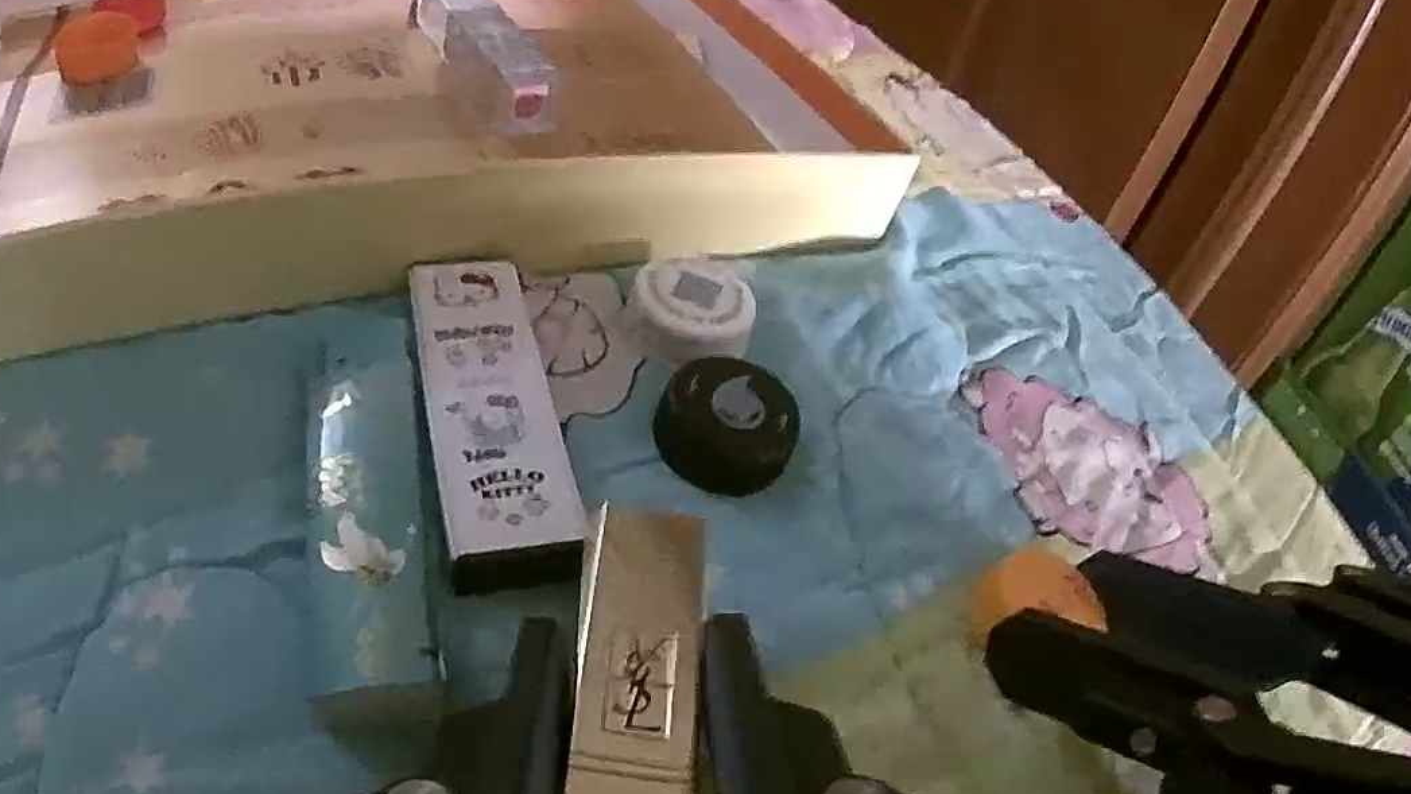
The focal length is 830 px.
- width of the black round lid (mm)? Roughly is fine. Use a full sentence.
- The real-world width of the black round lid is close to 29 mm.
